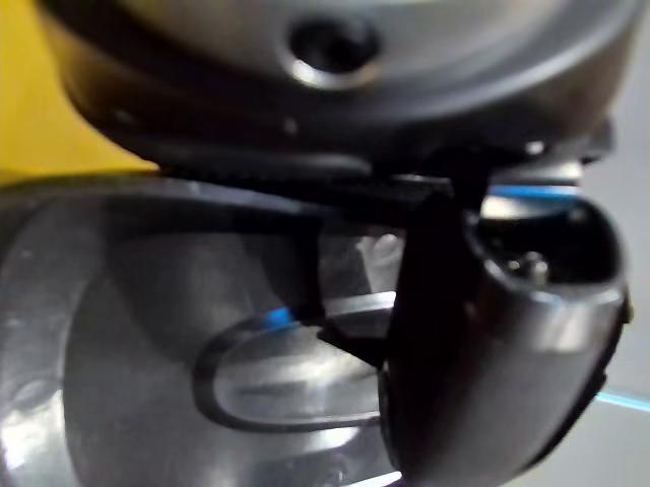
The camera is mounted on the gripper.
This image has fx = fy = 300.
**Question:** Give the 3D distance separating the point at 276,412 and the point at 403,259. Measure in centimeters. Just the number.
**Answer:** 6.2

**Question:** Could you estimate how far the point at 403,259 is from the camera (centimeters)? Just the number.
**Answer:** 5.8

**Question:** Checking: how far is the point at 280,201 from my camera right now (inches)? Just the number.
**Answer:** 2.6

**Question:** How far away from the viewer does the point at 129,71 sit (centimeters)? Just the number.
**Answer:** 3.9

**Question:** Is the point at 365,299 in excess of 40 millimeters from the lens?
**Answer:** Yes

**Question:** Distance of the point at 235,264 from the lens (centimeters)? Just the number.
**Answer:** 7.5

